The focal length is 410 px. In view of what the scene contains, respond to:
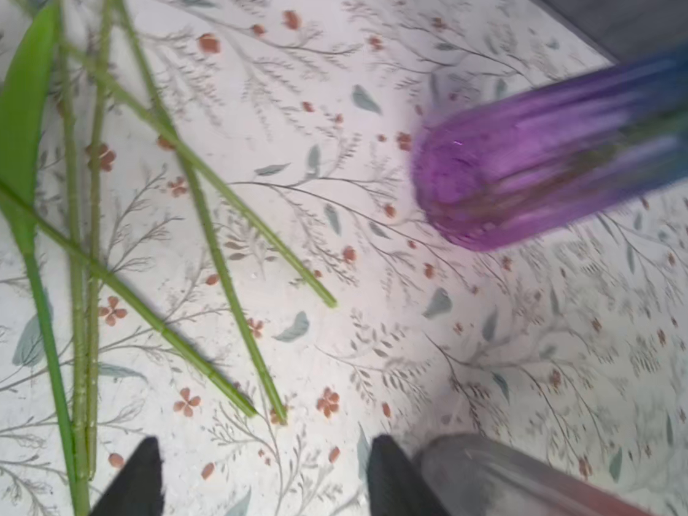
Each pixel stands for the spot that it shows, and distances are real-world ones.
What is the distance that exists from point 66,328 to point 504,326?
33.8 centimetres

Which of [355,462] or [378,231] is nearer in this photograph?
[355,462]

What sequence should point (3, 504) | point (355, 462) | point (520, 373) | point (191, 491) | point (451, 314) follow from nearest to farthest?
1. point (3, 504)
2. point (191, 491)
3. point (355, 462)
4. point (451, 314)
5. point (520, 373)

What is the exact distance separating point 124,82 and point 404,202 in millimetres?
220

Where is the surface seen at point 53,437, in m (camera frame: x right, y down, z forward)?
(-0.138, 0.081, 0.180)

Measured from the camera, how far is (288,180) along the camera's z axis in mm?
278

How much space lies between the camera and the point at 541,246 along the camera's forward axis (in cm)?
44.1

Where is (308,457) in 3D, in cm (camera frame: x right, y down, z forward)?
(-2.4, 11.3, 26.2)

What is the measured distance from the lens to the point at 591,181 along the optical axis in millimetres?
274

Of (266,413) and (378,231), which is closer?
(266,413)

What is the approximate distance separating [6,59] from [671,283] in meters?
0.703

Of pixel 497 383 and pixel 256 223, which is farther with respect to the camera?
pixel 497 383

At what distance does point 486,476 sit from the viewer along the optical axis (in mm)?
269

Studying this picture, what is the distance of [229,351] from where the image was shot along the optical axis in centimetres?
23.9

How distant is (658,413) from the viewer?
51.9cm

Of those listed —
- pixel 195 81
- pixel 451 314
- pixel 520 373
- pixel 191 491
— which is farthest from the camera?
pixel 520 373

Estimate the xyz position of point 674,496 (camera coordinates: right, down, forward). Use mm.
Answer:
(322, 221, 507)

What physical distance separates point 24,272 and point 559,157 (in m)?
0.306

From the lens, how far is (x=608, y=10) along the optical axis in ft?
1.885

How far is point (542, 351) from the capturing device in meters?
0.416

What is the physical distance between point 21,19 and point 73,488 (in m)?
0.228

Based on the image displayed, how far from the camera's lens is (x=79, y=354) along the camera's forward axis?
188mm

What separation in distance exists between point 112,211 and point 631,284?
0.544 m
